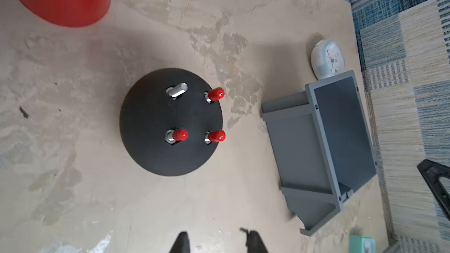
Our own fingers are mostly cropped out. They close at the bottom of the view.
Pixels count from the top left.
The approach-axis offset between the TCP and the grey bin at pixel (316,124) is 237 millimeters.
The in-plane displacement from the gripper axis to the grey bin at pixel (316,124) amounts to 146 millimeters right and 76 millimeters down.
